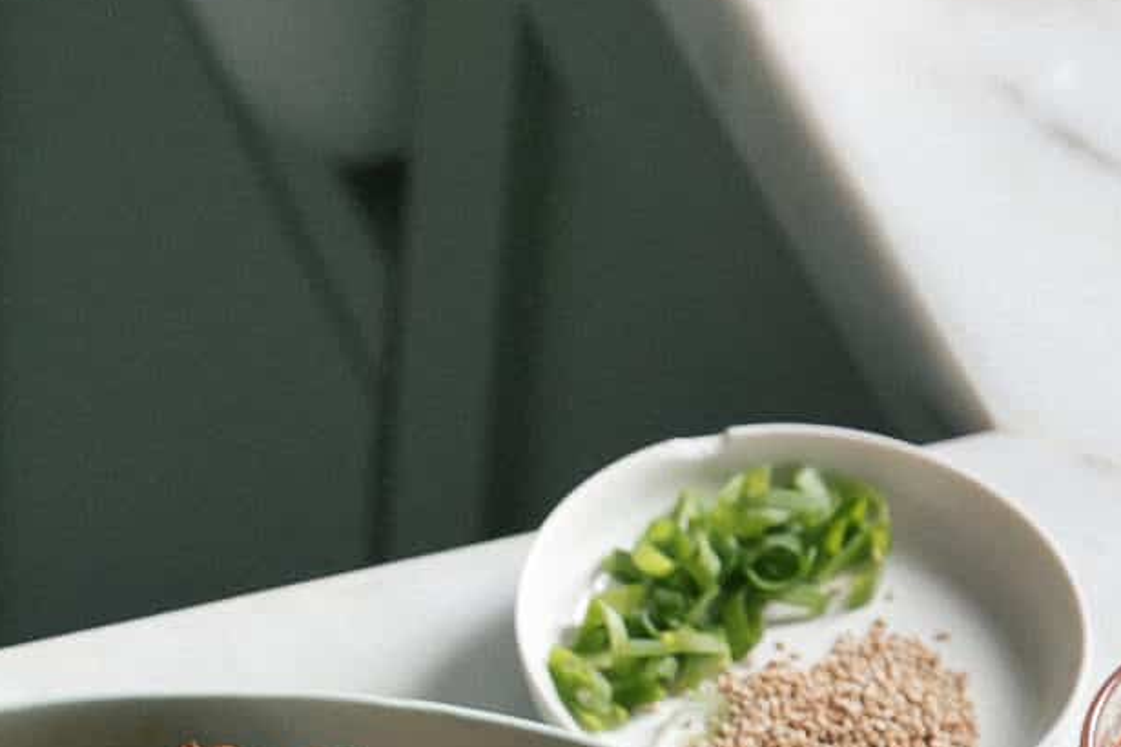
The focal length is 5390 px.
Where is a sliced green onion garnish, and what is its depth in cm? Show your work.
Pixel: (719, 585)
Opposite edges: (555, 684), (881, 492)
Size in the image = √((881 - 555)² + (684 - 492)²) = 378 px
Real size ≈ 9.0 cm
Depth = focal length · real size / size in the image = 5390 · 9.0 / 378 = 128.3 cm
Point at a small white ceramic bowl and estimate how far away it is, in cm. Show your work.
Pixel: (917, 591)
Opposite edges: (544, 527), (1085, 660)
Size in the image = √((1085 - 544)² + (660 - 527)²) = 557 px
Real size ≈ 13.3 cm
Depth = focal length · real size / size in the image = 5390 · 13.3 / 557 = 128.7 cm
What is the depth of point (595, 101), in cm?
160.6
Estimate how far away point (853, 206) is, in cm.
139.3
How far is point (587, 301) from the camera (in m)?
1.659
